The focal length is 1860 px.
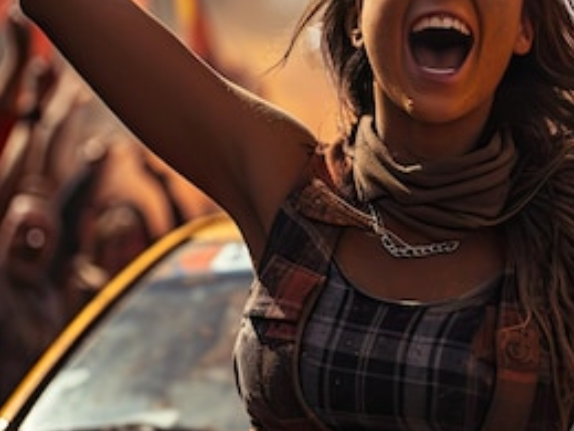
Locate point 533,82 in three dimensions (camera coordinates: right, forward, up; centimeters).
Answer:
(37, 277, 20)

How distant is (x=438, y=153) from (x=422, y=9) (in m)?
0.21

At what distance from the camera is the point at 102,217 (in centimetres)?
803

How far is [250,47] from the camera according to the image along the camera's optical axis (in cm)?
1818

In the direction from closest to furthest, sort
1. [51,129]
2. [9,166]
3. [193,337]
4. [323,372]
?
[323,372] → [193,337] → [9,166] → [51,129]

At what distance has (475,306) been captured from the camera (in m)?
2.46

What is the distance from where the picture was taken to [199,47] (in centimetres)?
1054

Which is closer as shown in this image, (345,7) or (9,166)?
(345,7)

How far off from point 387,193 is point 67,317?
533 centimetres

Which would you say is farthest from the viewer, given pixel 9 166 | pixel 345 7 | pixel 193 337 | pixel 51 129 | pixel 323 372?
pixel 51 129

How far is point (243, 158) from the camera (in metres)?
2.63

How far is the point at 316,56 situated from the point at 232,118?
0.53 meters

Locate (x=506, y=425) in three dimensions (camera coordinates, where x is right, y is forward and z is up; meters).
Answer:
(0.28, 2.40, -0.27)

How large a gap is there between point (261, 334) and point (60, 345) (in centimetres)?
209

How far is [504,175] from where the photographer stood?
2597 mm

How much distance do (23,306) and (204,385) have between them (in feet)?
9.85

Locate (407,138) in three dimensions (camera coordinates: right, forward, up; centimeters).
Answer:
(17, 268, 11)

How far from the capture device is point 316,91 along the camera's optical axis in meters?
13.9

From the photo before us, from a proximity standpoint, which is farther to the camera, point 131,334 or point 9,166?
point 9,166

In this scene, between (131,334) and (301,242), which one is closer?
(301,242)

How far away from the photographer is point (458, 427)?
7.82 feet

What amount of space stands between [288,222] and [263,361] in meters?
0.22

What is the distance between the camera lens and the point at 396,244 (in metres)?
2.57
